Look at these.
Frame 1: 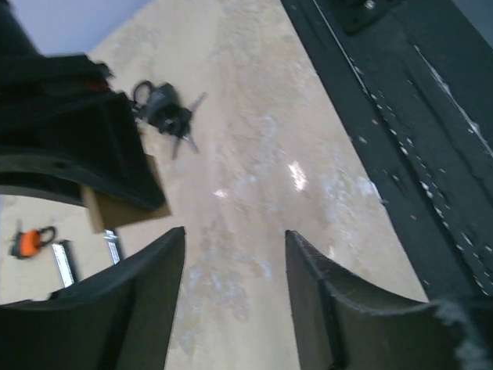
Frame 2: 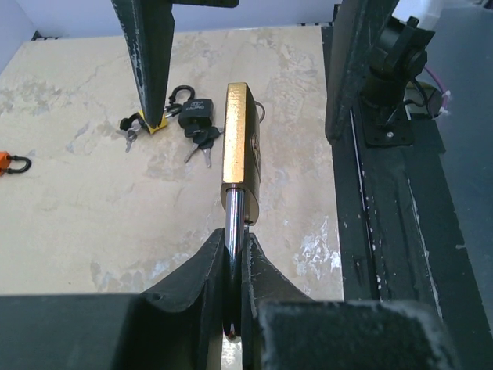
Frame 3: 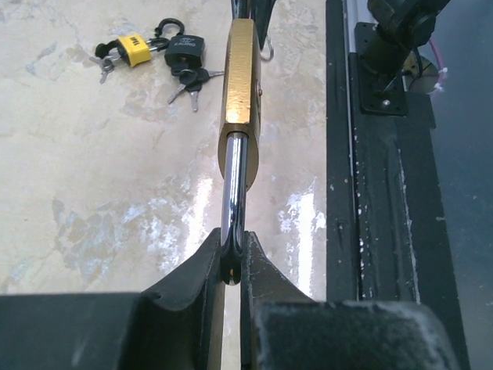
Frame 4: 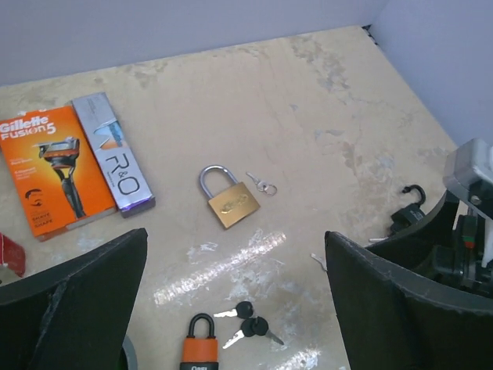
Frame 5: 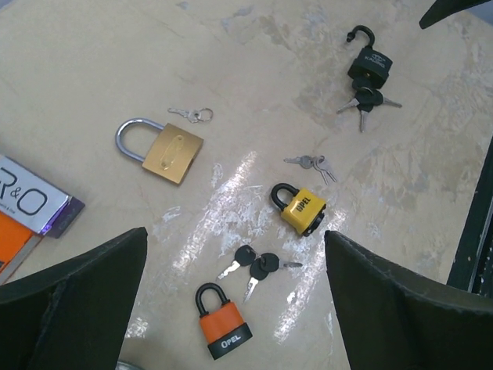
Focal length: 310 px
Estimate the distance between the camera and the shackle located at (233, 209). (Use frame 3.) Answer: 4.4 inches
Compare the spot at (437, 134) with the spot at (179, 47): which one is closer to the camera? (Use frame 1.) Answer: The spot at (437, 134)
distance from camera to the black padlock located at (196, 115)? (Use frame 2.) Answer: 20.0 inches
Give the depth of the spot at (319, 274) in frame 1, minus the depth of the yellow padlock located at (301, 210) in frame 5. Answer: -10.6 inches
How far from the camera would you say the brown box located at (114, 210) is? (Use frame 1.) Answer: 7.4 inches
